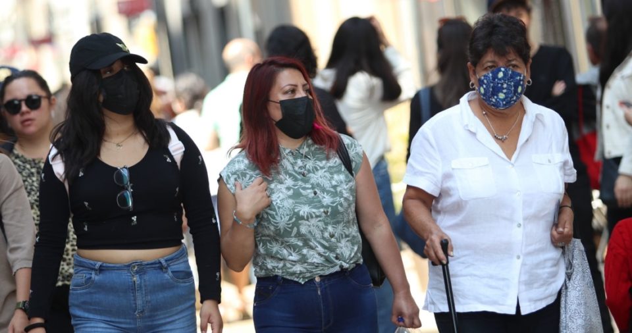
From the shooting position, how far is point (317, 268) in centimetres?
979

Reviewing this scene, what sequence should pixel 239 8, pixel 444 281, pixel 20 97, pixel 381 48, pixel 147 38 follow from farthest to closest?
pixel 147 38
pixel 239 8
pixel 381 48
pixel 20 97
pixel 444 281

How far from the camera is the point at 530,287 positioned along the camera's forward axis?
9773 millimetres

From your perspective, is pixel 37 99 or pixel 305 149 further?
pixel 37 99

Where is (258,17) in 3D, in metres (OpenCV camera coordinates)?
(-1.21, -3.13, 47.50)

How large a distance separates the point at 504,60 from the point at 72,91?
1.97m

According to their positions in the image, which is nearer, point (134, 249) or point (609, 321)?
point (134, 249)

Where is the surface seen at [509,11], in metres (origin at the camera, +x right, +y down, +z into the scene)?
(1.22, -0.98, 14.30)

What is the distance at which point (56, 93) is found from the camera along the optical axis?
16297 millimetres

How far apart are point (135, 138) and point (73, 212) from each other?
18.5 inches

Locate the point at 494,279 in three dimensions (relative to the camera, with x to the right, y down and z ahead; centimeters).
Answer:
(77, 49, 980)

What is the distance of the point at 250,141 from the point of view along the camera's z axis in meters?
10.2

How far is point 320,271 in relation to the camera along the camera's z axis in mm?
9805

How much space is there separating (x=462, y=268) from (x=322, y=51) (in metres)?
28.5

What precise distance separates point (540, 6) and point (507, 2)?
41.6ft

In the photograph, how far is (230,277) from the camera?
23.3 metres

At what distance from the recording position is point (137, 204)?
9969 millimetres

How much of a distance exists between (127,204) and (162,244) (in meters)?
0.27

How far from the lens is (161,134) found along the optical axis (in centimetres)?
1036

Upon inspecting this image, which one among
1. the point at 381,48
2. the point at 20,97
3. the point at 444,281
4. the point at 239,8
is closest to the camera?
the point at 444,281

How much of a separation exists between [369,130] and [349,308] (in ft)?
19.1

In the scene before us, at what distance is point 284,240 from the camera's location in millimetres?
9828

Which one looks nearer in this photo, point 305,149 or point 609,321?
point 305,149
